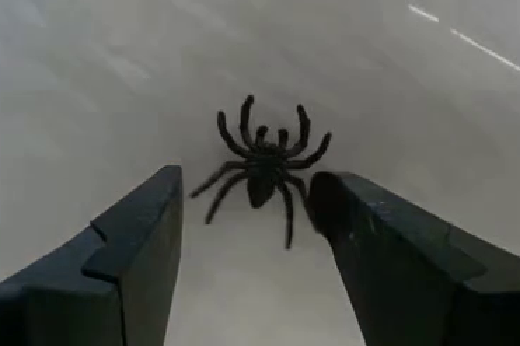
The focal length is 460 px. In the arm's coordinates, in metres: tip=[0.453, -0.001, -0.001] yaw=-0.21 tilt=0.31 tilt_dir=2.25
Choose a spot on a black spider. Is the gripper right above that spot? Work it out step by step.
Black spider: at (262, 163)
Where the gripper would land: (268, 195)
Offset right in the image ≈ -0.001 m
Offset up in the image ≈ 0.008 m
Image right, in the arm's axes = (cos(yaw), sin(yaw)) = (cos(-0.21), sin(-0.21)) = (0.978, -0.208)
Image up, in the arm's axes = (-sin(yaw), cos(yaw)) = (0.208, 0.978)
Move = offset right × image right + offset up × image up = -0.001 × (0.978, -0.208) + 0.008 × (0.208, 0.978) = (0.001, 0.008) m
New position = tip + move = (0.453, -0.001) + (0.001, 0.008) = (0.454, 0.007) m
Distance to move = √(0.001² + 0.008²) = 0.008 m
Lined up (within 0.02 m)? 0.008 < 0.02, so yes
